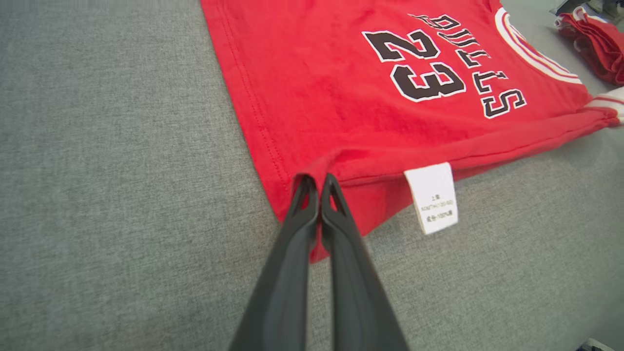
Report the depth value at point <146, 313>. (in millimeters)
111 millimeters

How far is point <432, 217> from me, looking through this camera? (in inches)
4.6 inches

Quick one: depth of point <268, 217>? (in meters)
0.141 meters

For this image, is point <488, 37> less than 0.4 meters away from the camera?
yep

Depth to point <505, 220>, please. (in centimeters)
18.2 centimeters

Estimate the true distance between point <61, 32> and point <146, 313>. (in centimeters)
20.4 centimeters

